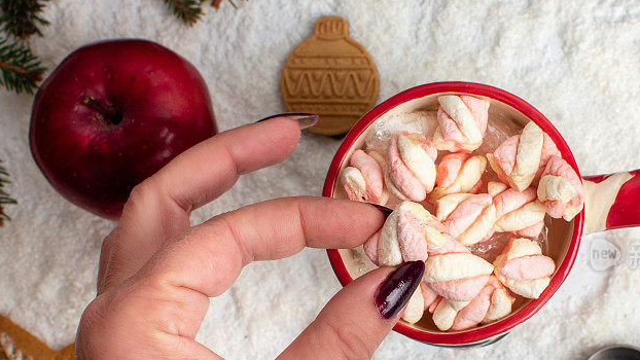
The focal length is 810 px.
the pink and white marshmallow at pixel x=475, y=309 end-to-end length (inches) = 1.1
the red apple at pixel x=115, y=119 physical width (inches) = 2.9
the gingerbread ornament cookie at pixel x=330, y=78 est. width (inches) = 1.7
